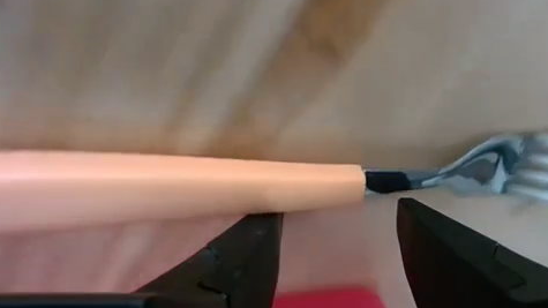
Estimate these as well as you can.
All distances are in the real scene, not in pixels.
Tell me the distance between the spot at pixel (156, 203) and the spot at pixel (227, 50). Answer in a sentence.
distance from the spot at pixel (156, 203) to the spot at pixel (227, 50) is roughly 3.7 cm
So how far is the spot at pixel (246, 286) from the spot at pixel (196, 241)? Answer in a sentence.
The distance from the spot at pixel (246, 286) to the spot at pixel (196, 241) is 5.4 cm.
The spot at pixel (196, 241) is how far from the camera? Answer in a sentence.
The spot at pixel (196, 241) sits 11.7 cm from the camera.
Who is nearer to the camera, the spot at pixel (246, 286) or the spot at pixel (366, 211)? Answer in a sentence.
When the spot at pixel (246, 286) and the spot at pixel (366, 211) are compared by distance to the camera, the closer is the spot at pixel (246, 286).
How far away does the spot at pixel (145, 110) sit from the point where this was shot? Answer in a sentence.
The spot at pixel (145, 110) appears at a camera distance of 8.7 cm.
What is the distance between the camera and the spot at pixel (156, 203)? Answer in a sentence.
The spot at pixel (156, 203) sits 8.5 cm from the camera.
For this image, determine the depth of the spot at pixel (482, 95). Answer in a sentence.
The estimated depth of the spot at pixel (482, 95) from the camera is 9.4 cm.
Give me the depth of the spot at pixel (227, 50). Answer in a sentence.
The z-distance from the camera to the spot at pixel (227, 50) is 8.1 cm.
